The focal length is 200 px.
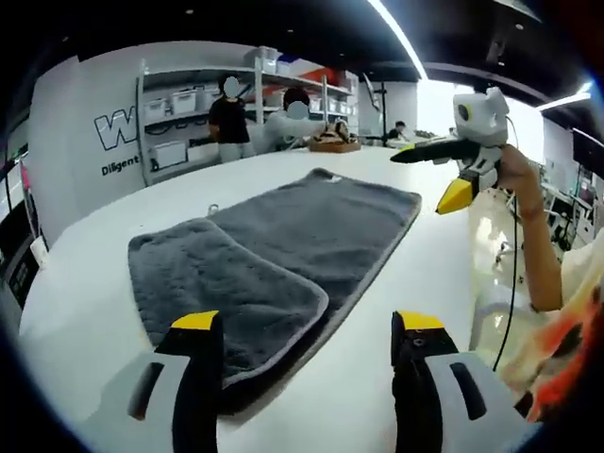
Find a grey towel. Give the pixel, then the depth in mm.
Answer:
(311, 222), 331 mm

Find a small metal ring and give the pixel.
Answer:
(214,209)

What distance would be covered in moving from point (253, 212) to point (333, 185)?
23.7 centimetres

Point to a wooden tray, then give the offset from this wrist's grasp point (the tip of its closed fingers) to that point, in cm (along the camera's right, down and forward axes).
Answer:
(332, 147), offset (17.5, -56.0, 109.9)

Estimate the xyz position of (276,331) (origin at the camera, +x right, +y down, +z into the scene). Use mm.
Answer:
(-22, 82, 139)

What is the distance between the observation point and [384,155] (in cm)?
116.4

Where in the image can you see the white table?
(85, 302)

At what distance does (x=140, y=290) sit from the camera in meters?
0.171

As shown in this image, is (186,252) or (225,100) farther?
(225,100)

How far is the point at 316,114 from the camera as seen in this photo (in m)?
3.341

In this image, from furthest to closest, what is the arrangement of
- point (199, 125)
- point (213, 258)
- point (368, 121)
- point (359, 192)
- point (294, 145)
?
point (368, 121) > point (199, 125) > point (294, 145) > point (359, 192) > point (213, 258)

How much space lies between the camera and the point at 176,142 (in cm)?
178.6

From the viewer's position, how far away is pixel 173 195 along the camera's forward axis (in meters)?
0.558

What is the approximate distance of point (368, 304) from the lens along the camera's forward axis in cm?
18.0

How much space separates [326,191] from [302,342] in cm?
38.2

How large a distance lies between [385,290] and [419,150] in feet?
0.714

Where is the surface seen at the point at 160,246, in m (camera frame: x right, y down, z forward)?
(-0.231, 0.033, 0.257)

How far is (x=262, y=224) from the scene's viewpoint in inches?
13.03

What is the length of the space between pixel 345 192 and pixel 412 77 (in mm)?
5807

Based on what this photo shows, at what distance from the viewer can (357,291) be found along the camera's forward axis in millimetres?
190

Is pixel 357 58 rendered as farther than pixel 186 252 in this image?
Yes
